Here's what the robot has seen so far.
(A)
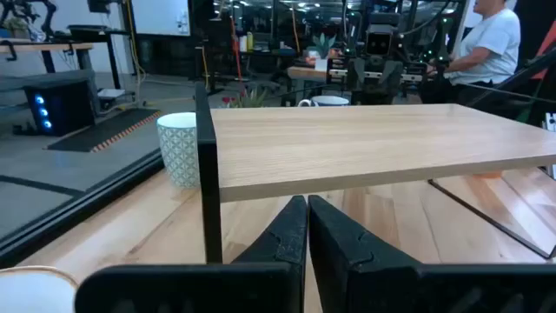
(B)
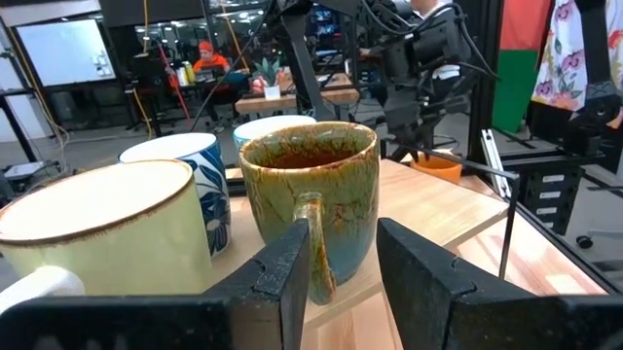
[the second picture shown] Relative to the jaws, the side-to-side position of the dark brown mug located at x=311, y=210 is 1.2 centimeters left.
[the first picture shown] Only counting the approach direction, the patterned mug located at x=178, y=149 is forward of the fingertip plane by 31.6 centimeters.
